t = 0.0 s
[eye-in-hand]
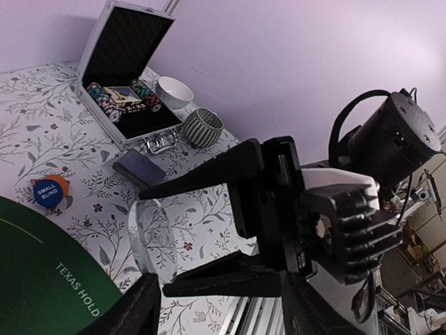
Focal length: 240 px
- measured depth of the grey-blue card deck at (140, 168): 16.5 in
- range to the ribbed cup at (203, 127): 22.8 in
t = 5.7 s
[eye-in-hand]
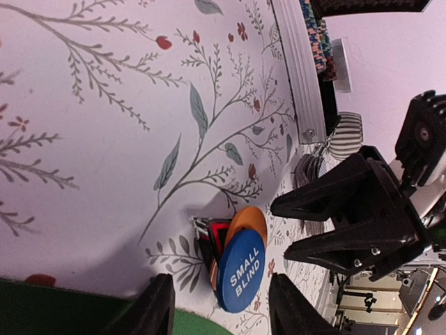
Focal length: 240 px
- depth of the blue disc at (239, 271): 4.5 in
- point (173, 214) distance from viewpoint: 4.1 in
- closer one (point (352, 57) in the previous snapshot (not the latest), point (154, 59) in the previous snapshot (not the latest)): point (352, 57) in the previous snapshot (not the latest)
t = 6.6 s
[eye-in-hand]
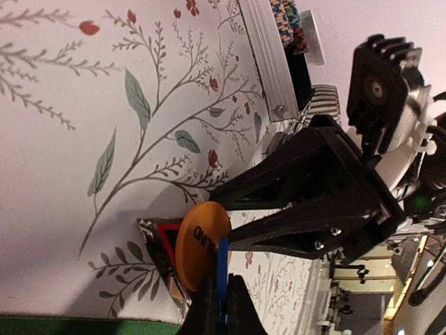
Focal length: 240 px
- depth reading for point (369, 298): 107.0 in
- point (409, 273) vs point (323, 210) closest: point (323, 210)
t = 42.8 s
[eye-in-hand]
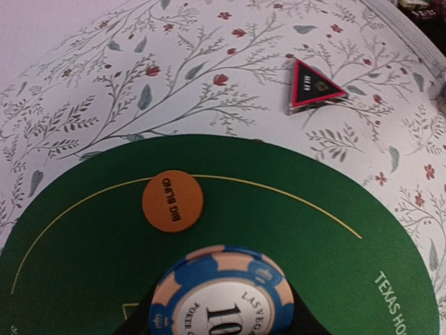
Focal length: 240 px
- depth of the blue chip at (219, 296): 2.1 in
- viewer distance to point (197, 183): 7.2 in
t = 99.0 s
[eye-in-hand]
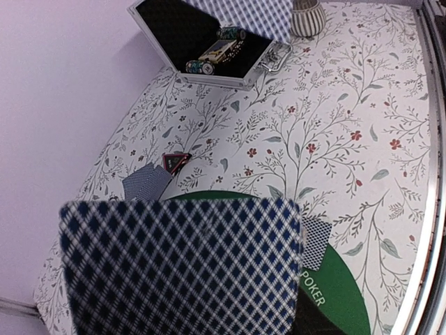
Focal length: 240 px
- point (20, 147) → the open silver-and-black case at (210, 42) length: 21.6 in
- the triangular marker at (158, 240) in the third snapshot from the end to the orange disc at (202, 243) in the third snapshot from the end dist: 0.9 in
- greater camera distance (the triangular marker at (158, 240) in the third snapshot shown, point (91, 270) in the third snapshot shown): the triangular marker at (158, 240) in the third snapshot shown
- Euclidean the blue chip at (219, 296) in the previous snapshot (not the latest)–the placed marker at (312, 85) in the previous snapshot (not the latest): 7.9 in
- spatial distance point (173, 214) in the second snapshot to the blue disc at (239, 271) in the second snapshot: 1.9 in
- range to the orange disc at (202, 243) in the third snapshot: 4.2 in
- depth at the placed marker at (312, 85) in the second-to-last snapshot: 7.9 in
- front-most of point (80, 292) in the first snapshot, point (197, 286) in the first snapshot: point (197, 286) in the first snapshot
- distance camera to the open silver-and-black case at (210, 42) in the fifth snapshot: 23.1 in
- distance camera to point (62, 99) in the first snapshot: 17.6 in
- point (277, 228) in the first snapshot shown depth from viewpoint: 5.5 in
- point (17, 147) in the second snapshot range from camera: 2.0 in
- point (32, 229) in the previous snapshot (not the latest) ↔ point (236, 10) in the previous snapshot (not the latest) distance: 13.4 in
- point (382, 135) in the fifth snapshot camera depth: 11.6 in
